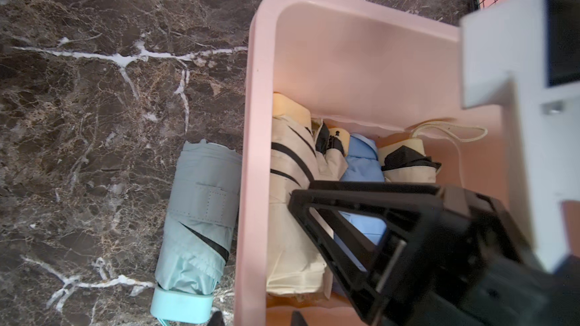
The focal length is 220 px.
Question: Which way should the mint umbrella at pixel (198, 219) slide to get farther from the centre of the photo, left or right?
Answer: left

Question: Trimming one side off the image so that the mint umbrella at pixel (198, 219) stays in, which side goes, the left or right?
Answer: right

